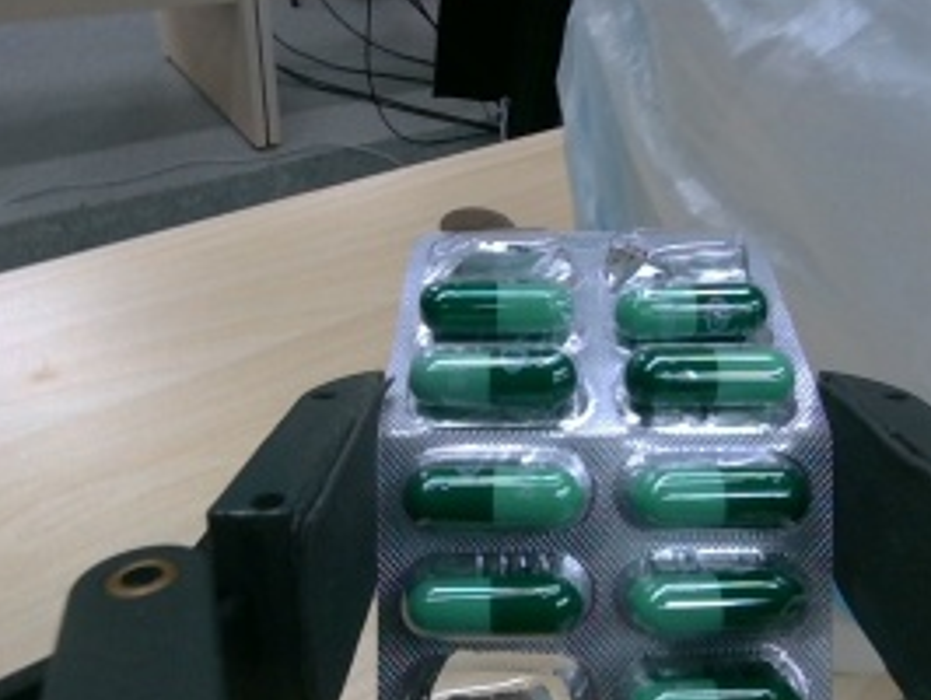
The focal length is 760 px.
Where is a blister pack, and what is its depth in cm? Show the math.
Pixel: (607, 446)
Endpoints: (379, 495), (831, 495)
Size in the image = 831 - 379 = 452 px
Physical size ≈ 5.2 cm
Depth = focal length · physical size / size in the image = 760 · 5.2 / 452 = 8.7 cm
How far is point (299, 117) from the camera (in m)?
1.767
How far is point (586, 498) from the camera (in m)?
0.084
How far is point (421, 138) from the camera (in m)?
1.773
